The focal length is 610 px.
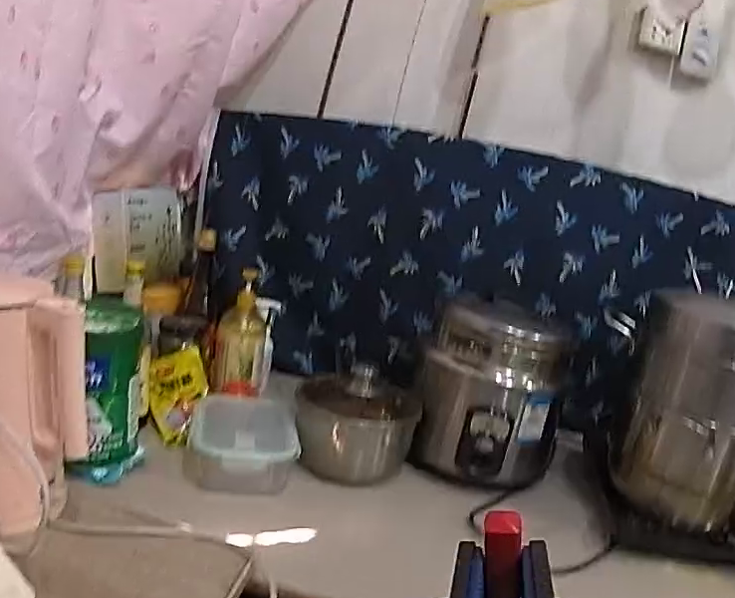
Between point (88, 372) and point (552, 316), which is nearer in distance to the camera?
point (88, 372)

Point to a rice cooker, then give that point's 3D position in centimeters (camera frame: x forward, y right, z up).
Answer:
[489,390], at (85.0, 17.2, -12.9)

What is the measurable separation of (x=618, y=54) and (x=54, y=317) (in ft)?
3.613

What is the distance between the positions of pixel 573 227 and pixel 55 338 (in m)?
0.865

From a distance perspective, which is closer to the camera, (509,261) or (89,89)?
(89,89)

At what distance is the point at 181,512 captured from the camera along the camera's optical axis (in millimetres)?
705

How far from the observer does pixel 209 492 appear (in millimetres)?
760

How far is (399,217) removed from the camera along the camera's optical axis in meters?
1.130

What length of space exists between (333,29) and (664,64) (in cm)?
68.0

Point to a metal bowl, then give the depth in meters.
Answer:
[357, 425], 0.829 meters

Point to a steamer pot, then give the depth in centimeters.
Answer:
[715, 409], 70.5 centimeters

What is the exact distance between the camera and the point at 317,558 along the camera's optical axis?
662 millimetres

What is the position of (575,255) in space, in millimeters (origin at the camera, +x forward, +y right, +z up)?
(1068, 372, 85)

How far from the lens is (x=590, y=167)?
40.86 inches

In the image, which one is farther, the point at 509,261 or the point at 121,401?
the point at 509,261

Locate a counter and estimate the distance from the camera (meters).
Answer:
(399, 538), 0.731 meters

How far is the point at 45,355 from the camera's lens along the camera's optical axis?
0.537 meters

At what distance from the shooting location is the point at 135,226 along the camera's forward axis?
3.286ft

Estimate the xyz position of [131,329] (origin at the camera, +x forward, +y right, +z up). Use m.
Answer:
(0.722, -0.294, -0.028)

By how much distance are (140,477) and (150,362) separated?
219mm

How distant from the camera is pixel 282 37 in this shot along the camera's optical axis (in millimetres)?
1218

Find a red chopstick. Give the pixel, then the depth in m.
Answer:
(502, 549), 0.110 m
